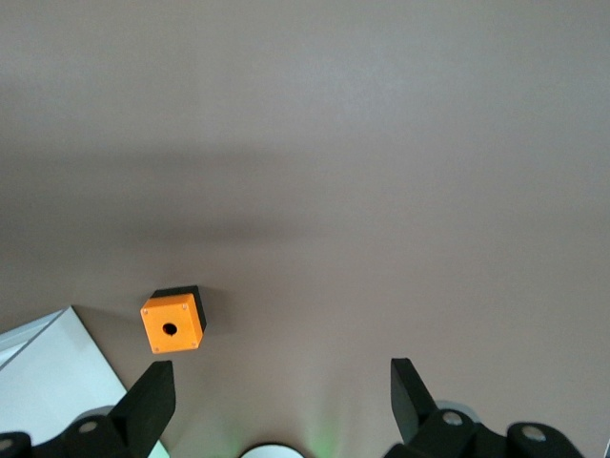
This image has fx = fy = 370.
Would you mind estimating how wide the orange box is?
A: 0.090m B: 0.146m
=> A
